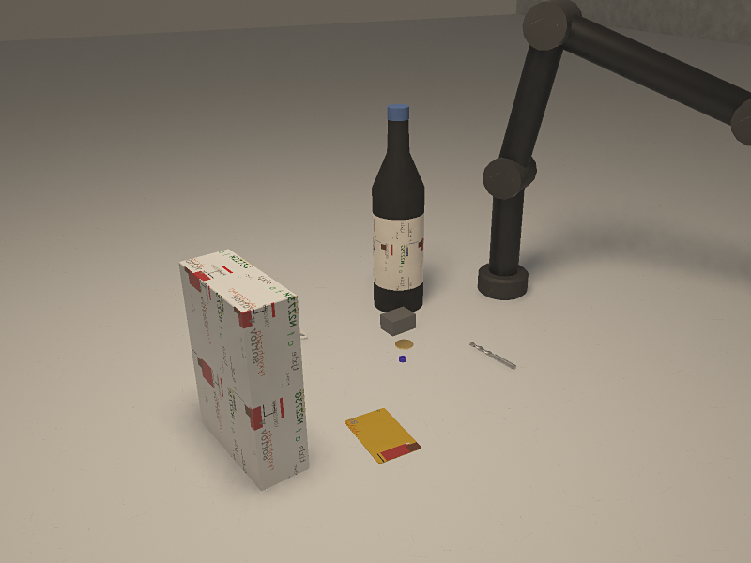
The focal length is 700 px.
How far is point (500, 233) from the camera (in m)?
1.059
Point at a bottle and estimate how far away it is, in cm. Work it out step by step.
Pixel: (398, 221)
Edges: (398, 104), (398, 307)
Apparent size = 307 - 104 = 203 px
Physical size ~ 29.4 cm
Distance = focal length * physical size / apparent size = 700 * 29.4 / 203 = 101.4 cm
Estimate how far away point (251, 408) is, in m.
0.671
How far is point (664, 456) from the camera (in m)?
0.752
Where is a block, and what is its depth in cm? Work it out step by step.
Pixel: (398, 321)
Edges: (380, 327), (415, 315)
Apparent size = sqrt((415 - 380)**2 + (327 - 315)**2) = 37 px
Physical size ~ 5.2 cm
Distance = focal length * physical size / apparent size = 700 * 5.2 / 37 = 98.4 cm
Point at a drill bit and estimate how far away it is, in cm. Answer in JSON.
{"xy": [495, 356], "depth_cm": 93.0}
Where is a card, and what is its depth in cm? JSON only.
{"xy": [382, 435], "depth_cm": 79.0}
